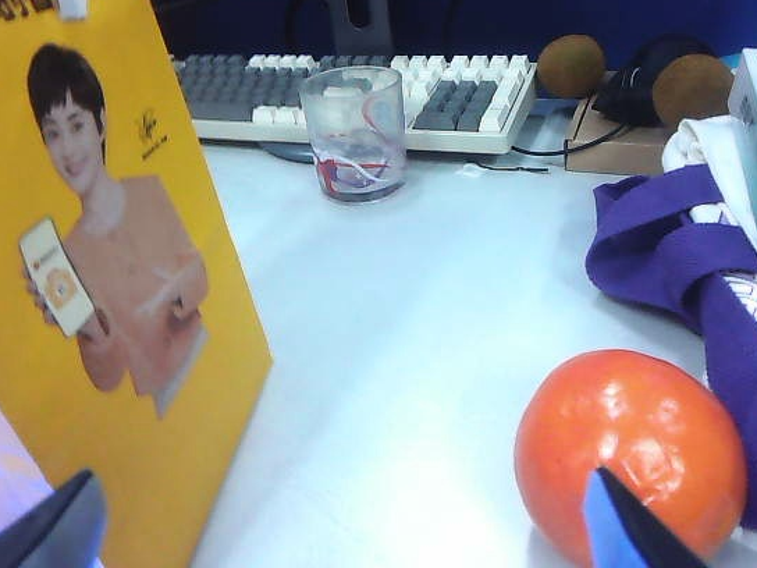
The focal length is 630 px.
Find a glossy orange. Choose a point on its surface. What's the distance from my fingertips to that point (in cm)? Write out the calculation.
Where the fingertips would meet: pixel (345, 478), depth ≈ 9.6 cm
Glossy orange: pixel (624, 411), depth ≈ 20.8 cm
Forward = object depth − fingertip depth = 20.8 − 9.6 = 11.2 cm
Right of the fingertips ≈ 8.1 cm
Down from the fingertips ≈ 2.2 cm
Straight-line distance = √(forward² + right² + down²) = √(11.2² + 8.1² + 2.2²) = 14.0 cm
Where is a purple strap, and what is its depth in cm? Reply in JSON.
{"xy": [654, 258], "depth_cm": 33.7}
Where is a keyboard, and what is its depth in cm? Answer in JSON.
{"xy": [466, 102], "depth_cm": 55.1}
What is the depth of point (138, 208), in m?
0.232
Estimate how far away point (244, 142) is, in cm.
63.8
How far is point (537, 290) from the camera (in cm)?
38.3
